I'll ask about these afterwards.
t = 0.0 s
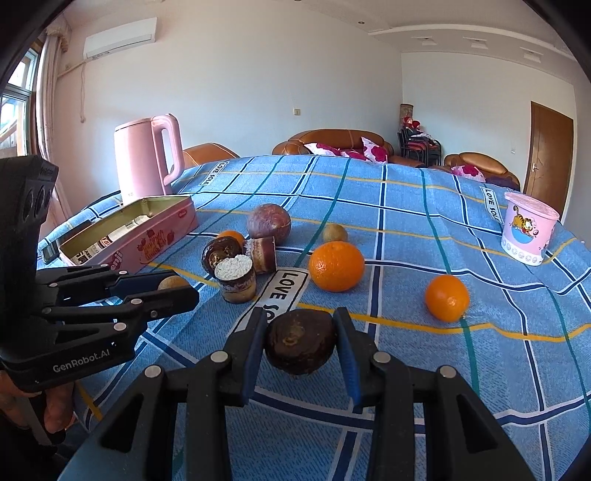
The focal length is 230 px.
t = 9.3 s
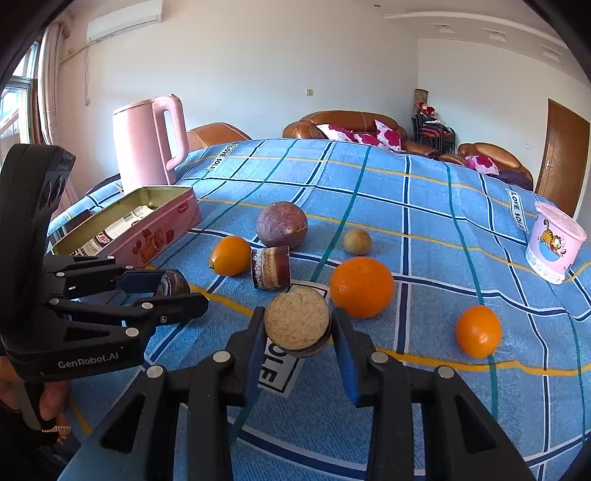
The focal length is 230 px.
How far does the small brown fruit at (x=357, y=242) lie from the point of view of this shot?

20.9 centimeters.

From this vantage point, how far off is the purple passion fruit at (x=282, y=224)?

20.2 centimeters.

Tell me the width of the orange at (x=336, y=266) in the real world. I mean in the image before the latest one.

4.7 centimeters.

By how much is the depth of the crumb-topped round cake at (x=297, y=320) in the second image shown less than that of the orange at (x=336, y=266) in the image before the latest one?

7.3 centimeters.

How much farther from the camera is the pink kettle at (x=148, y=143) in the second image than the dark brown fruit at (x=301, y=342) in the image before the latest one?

25.8 centimeters.

